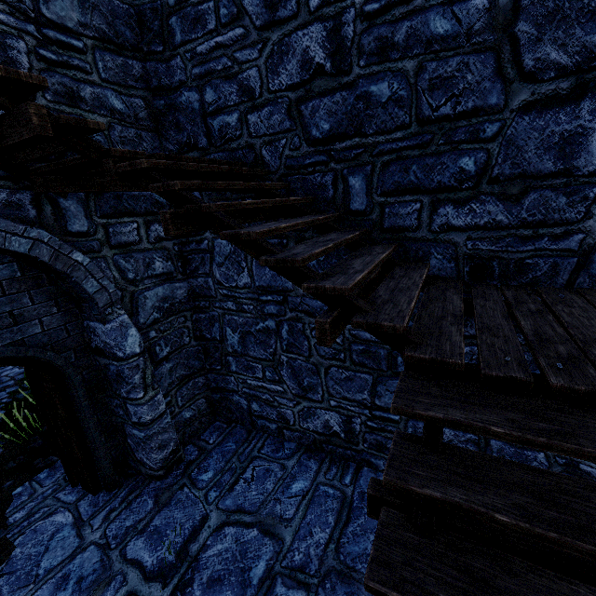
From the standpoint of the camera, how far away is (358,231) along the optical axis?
10.6 feet

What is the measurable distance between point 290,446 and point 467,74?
5.72 meters

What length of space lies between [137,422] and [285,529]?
265 centimetres

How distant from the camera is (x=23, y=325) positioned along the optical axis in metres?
3.73

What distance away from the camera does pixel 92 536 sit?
4.15 meters

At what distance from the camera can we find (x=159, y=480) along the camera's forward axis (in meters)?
4.92

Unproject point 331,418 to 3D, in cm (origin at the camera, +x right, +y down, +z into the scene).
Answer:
(54, 197, 488)

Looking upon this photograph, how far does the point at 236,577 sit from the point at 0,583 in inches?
117

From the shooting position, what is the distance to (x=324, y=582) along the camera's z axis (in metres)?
3.45

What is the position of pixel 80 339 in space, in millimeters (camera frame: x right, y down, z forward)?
(-3152, 601, 4320)

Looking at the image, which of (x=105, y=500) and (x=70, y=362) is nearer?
(x=70, y=362)

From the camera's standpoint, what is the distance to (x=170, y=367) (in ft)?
17.0

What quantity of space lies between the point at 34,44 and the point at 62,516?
6195 millimetres

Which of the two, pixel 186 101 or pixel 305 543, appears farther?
pixel 186 101

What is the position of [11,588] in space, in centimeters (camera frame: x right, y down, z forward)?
(-350, 355, 364)

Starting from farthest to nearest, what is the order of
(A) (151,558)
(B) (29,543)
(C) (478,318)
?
1. (B) (29,543)
2. (A) (151,558)
3. (C) (478,318)

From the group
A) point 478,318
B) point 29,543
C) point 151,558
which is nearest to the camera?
point 478,318

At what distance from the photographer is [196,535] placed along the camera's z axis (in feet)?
13.3

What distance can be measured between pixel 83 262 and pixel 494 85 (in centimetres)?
486

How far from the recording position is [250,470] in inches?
196

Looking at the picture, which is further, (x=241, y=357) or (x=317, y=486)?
(x=241, y=357)

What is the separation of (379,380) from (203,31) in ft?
17.0

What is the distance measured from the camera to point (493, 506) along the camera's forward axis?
1.25 metres
